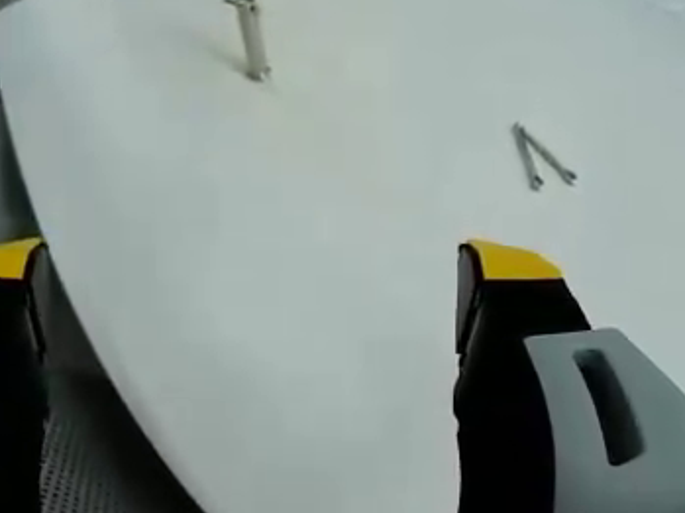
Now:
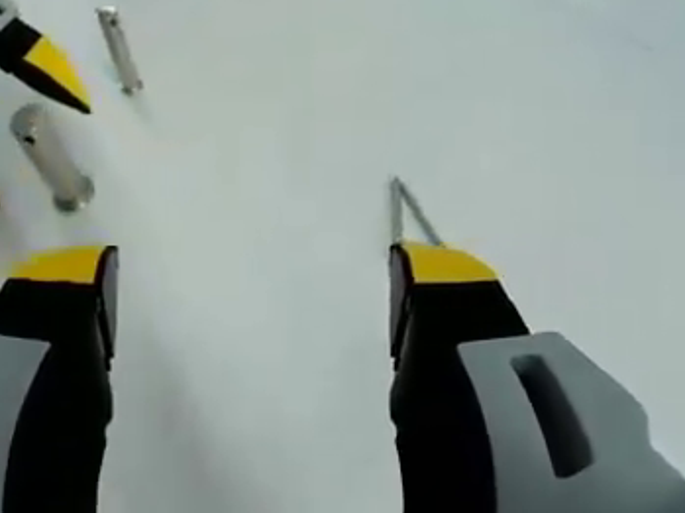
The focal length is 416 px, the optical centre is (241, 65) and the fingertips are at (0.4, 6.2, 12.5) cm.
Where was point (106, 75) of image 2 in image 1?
[228, 65]
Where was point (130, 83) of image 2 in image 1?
[258, 69]
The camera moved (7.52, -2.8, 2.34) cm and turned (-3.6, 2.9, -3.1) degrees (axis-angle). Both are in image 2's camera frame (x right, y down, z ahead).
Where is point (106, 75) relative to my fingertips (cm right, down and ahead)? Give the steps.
Match in image 1: (228, 65)
Lens distortion: small
Corrected for the turn = (228, 65) rotated by (3.6, -2.9, 3.1) degrees = (208, 38)
Shift in x = 208 - 106 = 102 px
Pixels from centre = 208 - 241 = -33 px
Depth = (focal length * move right - pixels from centre * move ahead) / shift = (416 * 7.52 - (-33) * 2.34) / 102 = (3128.32 - (-77.22)) / 102 = 3205.54 / 102 = 31.4 cm
Right of the camera ~ -10.5 cm
Down from the camera ~ 0.8 cm
Offset = (right, down, depth) - fingertips = (-10.5, 0.8, 31.4) - (0.4, 6.2, 12.5) = (-10.9, -5.4, 18.9) cm
If I closed now, would that point be between the fingertips? no
